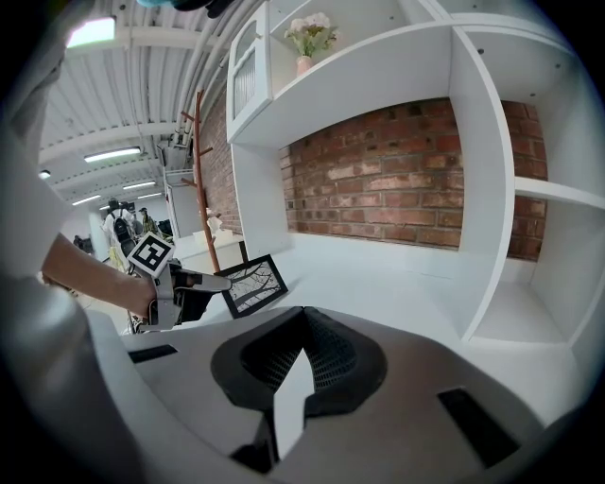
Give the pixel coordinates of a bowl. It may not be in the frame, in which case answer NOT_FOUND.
NOT_FOUND
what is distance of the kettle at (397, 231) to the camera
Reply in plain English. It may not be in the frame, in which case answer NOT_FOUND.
NOT_FOUND
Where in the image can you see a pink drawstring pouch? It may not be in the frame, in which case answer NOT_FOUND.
NOT_FOUND
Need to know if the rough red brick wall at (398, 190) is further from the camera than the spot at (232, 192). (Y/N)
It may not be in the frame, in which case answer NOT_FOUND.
N
